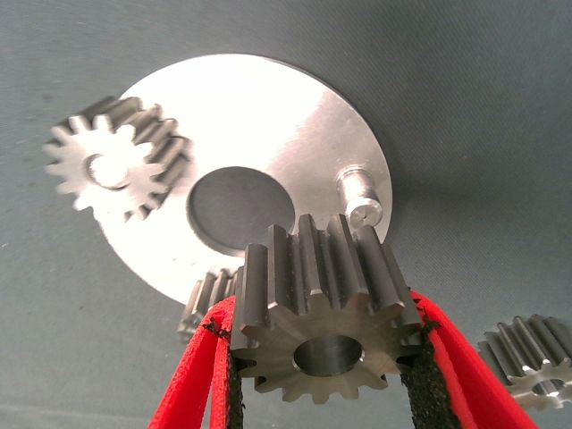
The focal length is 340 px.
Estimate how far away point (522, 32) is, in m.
0.122
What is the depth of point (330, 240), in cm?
8.1
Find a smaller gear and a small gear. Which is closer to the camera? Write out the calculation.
Smaller gear: pixel (120, 156), depth: about 11.2 cm
Small gear: pixel (326, 316), depth: about 6.9 cm
Comparison: 6.9 < 11.2
Closer: small gear
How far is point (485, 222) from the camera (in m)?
0.166
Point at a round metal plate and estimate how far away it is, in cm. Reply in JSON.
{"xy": [251, 112], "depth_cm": 13.0}
